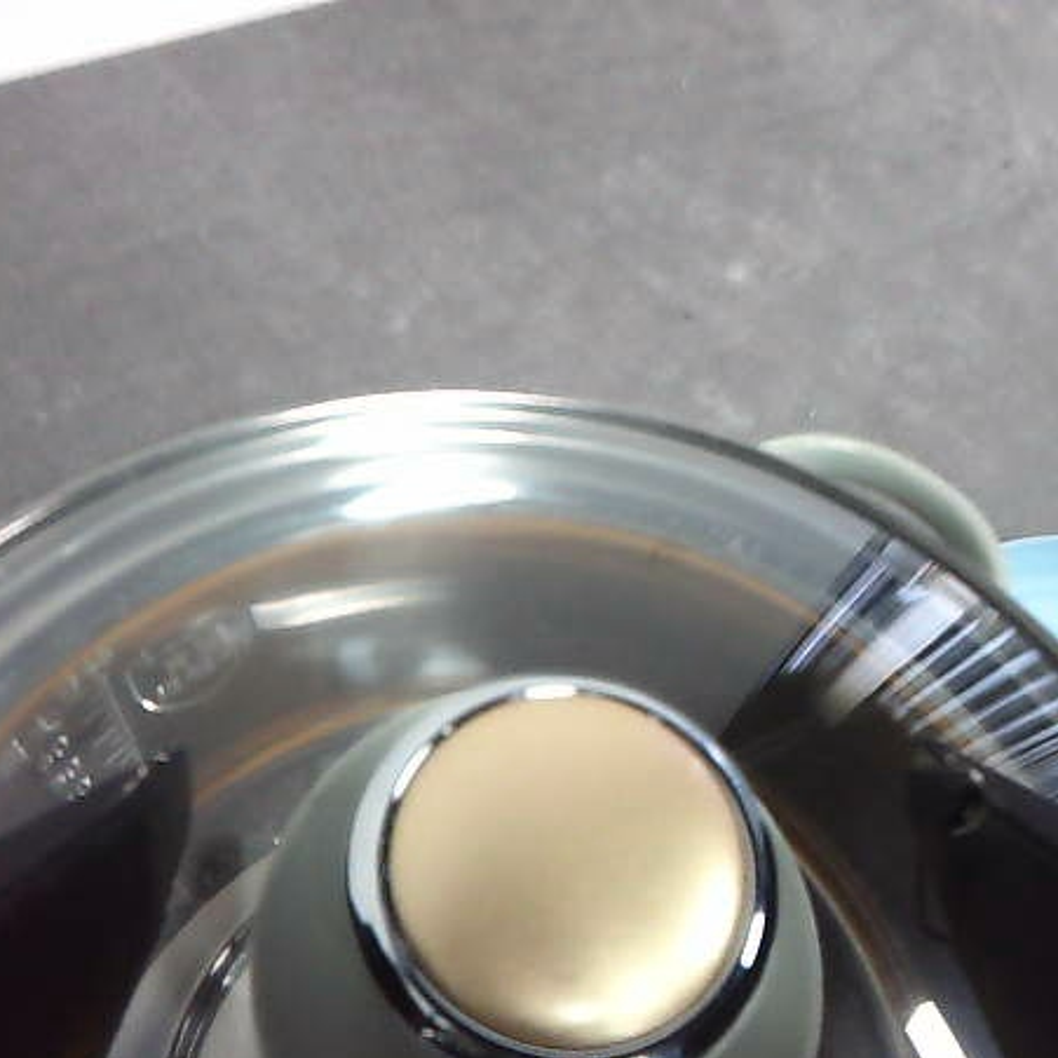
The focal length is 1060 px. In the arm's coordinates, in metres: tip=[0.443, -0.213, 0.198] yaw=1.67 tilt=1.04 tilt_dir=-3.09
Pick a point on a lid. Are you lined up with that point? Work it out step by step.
Lid: at (240, 597)
Where the gripper would land if lowered vertically: (551, 779)
Gap right in the image: about -0.058 m
Gap up in the image: about 0.064 m
Image right, in the arm's axes = (cos(yaw), sin(yaw)) = (cos(1.67), sin(1.67)) = (-0.099, 0.995)
Image up, in the arm's axes = (-sin(yaw), cos(yaw)) = (-0.995, -0.099)
Move = gap right * image right + gap up * image up = -0.058 * (-0.099, 0.995) + 0.064 * (-0.995, -0.099) = (-0.058, -0.064) m
Goal = tip + move = (0.443, -0.213) + (-0.058, -0.064) = (0.385, -0.277) m
Distance to move = sqrt((-0.058)^2 + (-0.064)^2) = 0.086 m
Lined up (within 0.02 m)? 0.086 >= 0.02, so no
